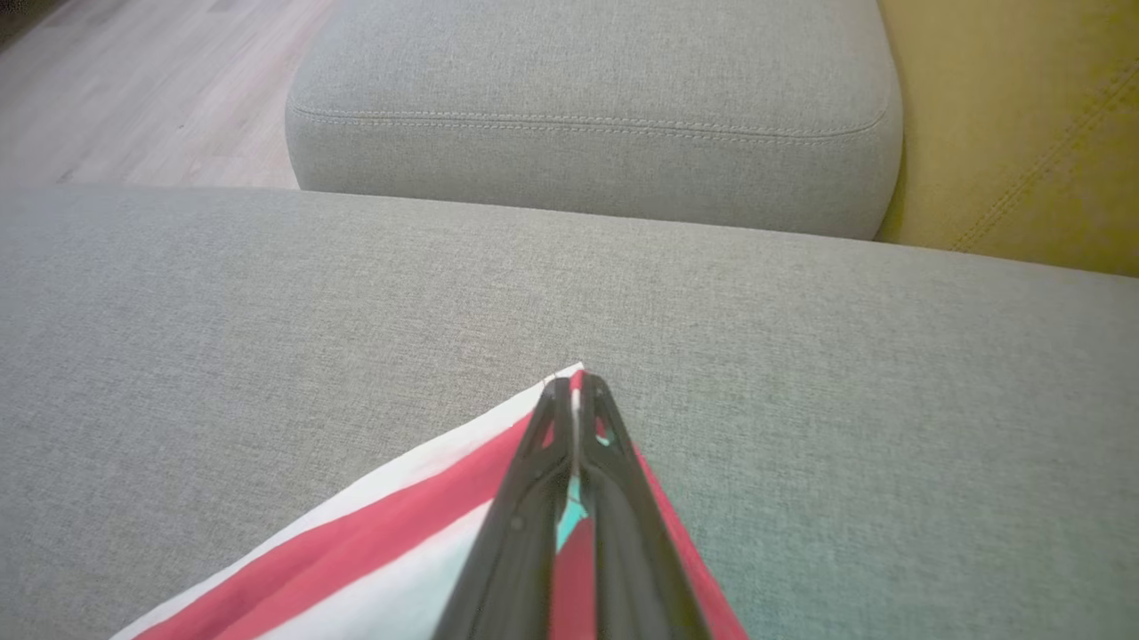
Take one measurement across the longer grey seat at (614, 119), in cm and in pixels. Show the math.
True size: about 52.1 cm
Endpoints: (286, 119), (900, 119)
Size in the image = 900 - 286 = 614 px
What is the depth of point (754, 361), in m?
0.186
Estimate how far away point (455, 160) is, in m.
0.372
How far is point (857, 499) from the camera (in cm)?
15.4
